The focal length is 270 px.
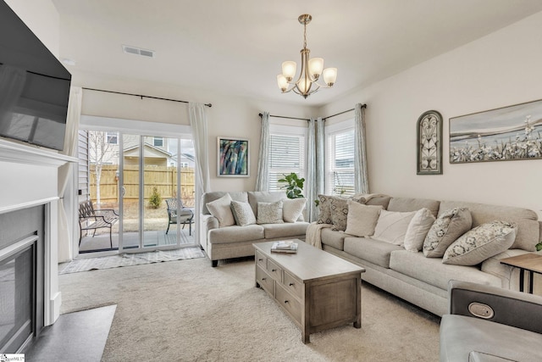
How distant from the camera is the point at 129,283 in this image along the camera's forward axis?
305 centimetres

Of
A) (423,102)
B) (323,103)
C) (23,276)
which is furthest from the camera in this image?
(323,103)

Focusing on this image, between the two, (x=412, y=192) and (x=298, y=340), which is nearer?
(x=298, y=340)

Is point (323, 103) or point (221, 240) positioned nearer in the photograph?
point (221, 240)

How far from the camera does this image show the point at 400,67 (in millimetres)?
3596

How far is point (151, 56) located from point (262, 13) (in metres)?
1.66

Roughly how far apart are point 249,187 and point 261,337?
10.5 feet

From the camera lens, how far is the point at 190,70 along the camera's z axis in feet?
12.4

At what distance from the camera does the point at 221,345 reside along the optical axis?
6.34ft

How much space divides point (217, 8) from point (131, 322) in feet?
9.11

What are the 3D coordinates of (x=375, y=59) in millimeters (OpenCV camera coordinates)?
(1316, -1524, 3393)

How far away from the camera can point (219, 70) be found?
148 inches

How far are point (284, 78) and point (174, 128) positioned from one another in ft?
8.43

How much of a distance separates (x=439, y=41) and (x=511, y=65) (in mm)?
710

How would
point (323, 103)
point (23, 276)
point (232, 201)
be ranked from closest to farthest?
point (23, 276)
point (232, 201)
point (323, 103)

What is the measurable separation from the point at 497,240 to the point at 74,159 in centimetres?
335

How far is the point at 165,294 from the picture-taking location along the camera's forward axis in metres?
2.77

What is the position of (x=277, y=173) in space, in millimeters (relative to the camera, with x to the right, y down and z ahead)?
(126, -151, 5340)

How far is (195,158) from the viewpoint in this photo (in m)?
4.55

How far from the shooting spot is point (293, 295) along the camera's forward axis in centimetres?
213

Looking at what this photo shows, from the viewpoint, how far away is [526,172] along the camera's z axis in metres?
2.52

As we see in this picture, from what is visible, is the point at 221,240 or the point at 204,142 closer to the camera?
the point at 221,240

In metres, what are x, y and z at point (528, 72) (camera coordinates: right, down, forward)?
(2.38, -1.00, 2.50)
